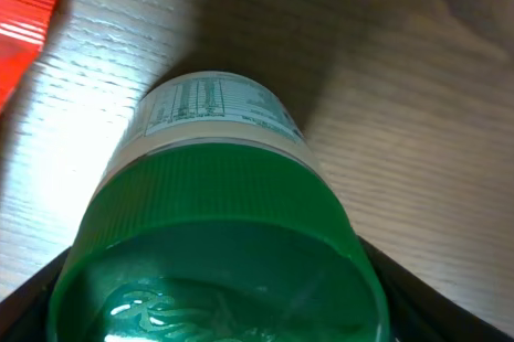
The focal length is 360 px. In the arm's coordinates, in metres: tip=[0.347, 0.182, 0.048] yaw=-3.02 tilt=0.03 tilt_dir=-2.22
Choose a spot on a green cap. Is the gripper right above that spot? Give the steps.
Green cap: pixel (220, 266)
Where the gripper would land: (203, 170)
Offset right in the picture ≈ 0.001 m
Offset up in the picture ≈ 0.028 m, after correcting for the viewing angle (in raw pixels, the point is below the landing spot)
Picture right, in the arm's axes = (cos(yaw), sin(yaw)) = (cos(-3.02), sin(-3.02)) = (-0.993, -0.121)
Picture up, in the arm's axes = (-sin(yaw), cos(yaw)) = (0.121, -0.993)
Move = offset right · picture right + offset up · picture up = 0.001 · (-0.993, -0.121) + 0.028 · (0.121, -0.993) = (0.002, -0.028) m
Goal = tip + move = (0.347, 0.182) + (0.002, -0.028) = (0.349, 0.154) m
Length of the move = √(0.002² + (-0.028)²) = 0.028 m
Lined up (within 0.02 m)? 0.028 ≥ 0.02, so no
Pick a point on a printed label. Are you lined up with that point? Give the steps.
Printed label: pixel (209, 110)
Where the gripper would land: (203, 170)
Offset right in the picture ≈ 0.000 m
Offset up in the picture ≈ 0.041 m
Picture right, in the arm's axes = (cos(yaw), sin(yaw)) = (cos(-3.02), sin(-3.02)) = (-0.993, -0.121)
Picture up, in the arm's axes = (-sin(yaw), cos(yaw)) = (0.121, -0.993)
Move = offset right · picture right + offset up · picture up = 0.000 · (-0.993, -0.121) + 0.041 · (0.121, -0.993) = (0.005, -0.041) m
Goal = tip + move = (0.347, 0.182) + (0.005, -0.041) = (0.352, 0.141) m
Length of the move = √(0.005² + (-0.041)²) = 0.041 m
Lined up (within 0.02 m)? 0.041 ≥ 0.02, so no
